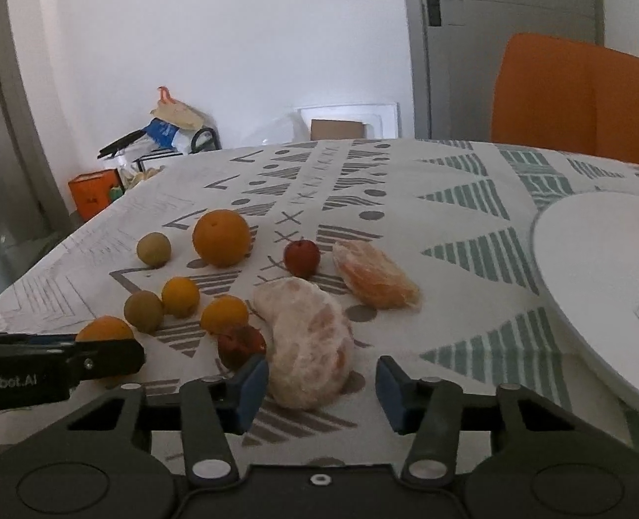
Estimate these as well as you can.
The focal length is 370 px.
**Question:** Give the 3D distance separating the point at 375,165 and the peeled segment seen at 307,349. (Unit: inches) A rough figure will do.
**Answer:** 10 in

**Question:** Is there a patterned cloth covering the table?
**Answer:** Yes, there is.

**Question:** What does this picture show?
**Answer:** A gripper is in front of a table with a patterned cloth, on which lie several small round fruits, some peeled citrus pieces and a white round object.

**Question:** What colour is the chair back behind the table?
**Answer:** The chair back is orange.

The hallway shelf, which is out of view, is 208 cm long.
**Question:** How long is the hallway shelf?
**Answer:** The hallway shelf is 208 cm long.

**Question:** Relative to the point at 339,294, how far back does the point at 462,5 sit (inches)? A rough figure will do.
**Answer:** 37 in

